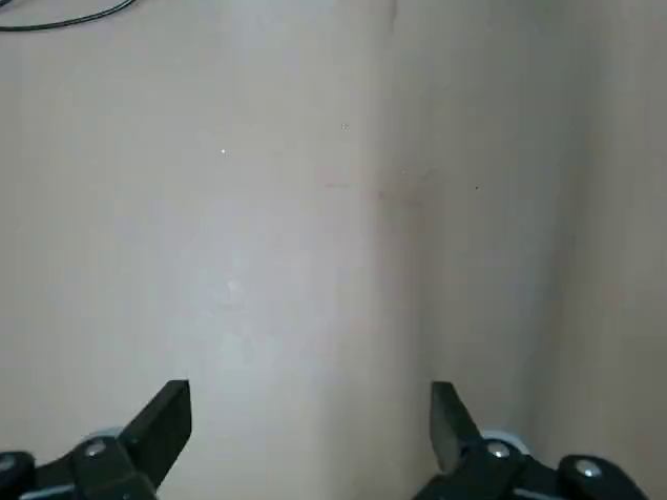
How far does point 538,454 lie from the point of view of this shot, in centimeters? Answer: 57.3 centimeters.
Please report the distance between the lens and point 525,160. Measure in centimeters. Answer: 52.9 centimeters.
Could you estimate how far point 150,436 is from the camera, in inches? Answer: 4.3 inches.
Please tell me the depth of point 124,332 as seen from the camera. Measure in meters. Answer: 0.563 meters.
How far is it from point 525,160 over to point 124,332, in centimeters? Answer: 59.0 centimeters.
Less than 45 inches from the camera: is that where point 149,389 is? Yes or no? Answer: Yes.
